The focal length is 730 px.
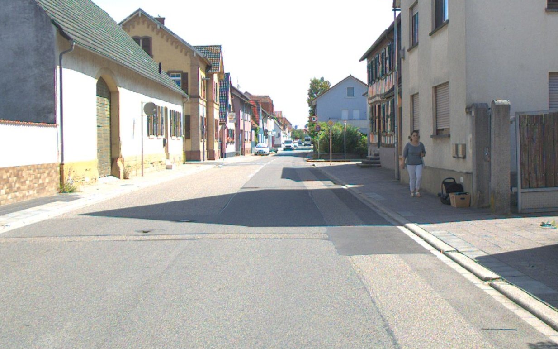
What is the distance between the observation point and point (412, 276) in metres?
8.22

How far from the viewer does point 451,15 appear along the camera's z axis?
1713cm

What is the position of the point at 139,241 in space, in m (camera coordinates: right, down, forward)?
(-2.16, 0.98, 11.61)

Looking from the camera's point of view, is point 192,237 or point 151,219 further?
point 151,219

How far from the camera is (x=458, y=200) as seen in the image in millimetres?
15448

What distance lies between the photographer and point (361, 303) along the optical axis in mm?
6990

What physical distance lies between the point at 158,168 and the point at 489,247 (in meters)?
30.7

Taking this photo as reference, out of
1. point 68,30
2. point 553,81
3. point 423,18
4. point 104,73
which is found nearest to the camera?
point 553,81

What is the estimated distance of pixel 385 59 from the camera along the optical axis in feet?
120

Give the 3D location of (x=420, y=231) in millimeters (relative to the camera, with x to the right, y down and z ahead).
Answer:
(2310, 895, 11832)

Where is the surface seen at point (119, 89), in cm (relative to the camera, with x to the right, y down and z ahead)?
(-651, -332, 3019)

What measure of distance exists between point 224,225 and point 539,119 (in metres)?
6.28

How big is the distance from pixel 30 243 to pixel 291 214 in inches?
215

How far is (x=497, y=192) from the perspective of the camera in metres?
13.7

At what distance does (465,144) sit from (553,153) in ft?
8.44

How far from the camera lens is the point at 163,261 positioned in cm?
964

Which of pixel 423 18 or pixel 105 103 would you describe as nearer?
pixel 423 18

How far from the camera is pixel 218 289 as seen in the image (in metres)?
7.74

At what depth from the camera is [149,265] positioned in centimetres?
941

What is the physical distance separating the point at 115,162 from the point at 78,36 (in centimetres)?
764

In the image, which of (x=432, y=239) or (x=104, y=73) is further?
(x=104, y=73)

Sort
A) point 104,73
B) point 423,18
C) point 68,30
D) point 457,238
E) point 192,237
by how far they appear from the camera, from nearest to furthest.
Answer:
point 457,238 < point 192,237 < point 423,18 < point 68,30 < point 104,73

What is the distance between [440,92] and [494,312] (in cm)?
1314
